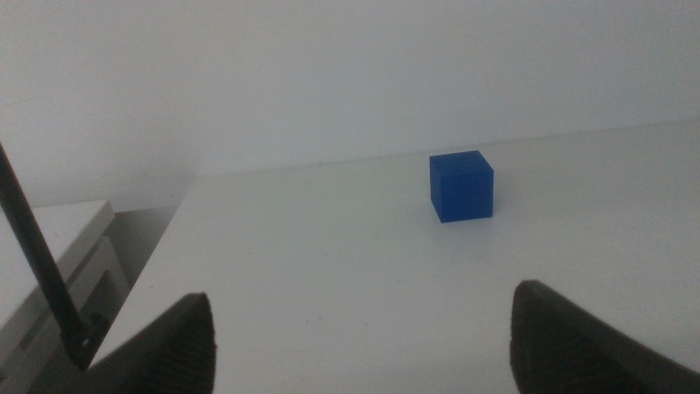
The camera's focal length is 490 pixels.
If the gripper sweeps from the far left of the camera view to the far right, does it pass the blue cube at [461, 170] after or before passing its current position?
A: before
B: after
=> B
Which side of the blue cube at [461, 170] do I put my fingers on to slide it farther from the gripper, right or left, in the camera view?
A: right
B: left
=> B
